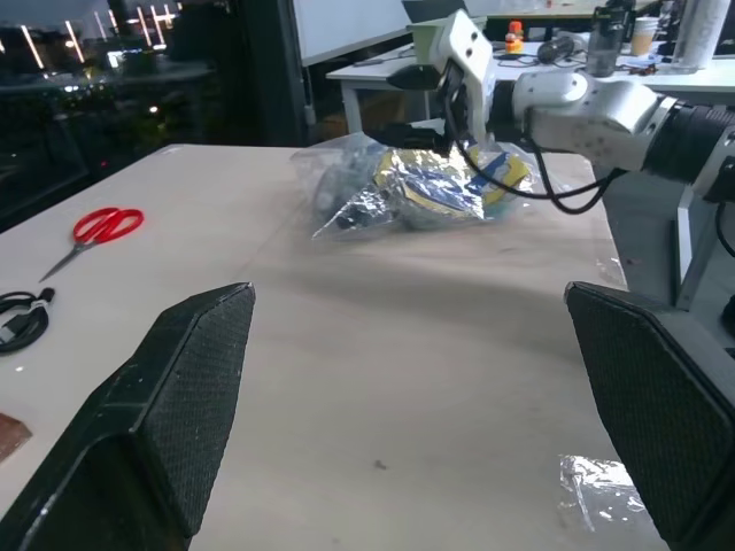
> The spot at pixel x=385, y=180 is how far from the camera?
51.5cm
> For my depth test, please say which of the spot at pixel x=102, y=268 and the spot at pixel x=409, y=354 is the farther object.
The spot at pixel x=102, y=268
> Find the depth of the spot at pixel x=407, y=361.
35.2cm
